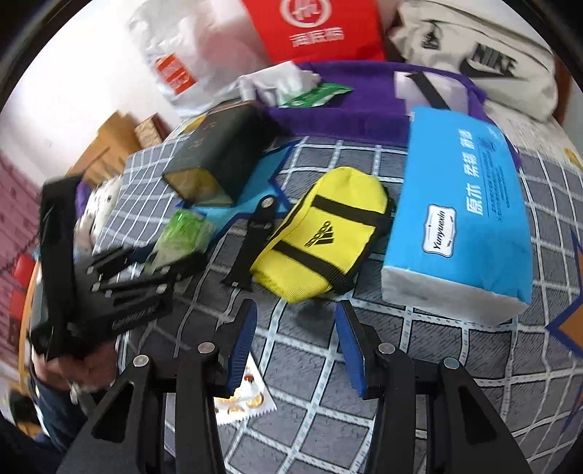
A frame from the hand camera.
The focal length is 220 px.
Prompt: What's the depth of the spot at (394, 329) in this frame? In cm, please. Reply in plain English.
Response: The range from the camera to the spot at (394, 329) is 12.5 cm.

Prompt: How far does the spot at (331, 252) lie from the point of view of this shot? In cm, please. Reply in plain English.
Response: The z-distance from the camera to the spot at (331, 252) is 14.3 cm.

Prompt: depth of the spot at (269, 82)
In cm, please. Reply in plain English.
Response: The spot at (269, 82) appears at a camera distance of 26.8 cm.

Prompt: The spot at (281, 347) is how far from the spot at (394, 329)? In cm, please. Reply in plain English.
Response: The straight-line distance between the spot at (394, 329) and the spot at (281, 347) is 7.6 cm.

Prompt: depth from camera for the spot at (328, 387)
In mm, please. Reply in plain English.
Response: The camera is separated from the spot at (328, 387) by 123 mm.

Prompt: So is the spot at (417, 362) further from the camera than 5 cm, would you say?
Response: Yes.

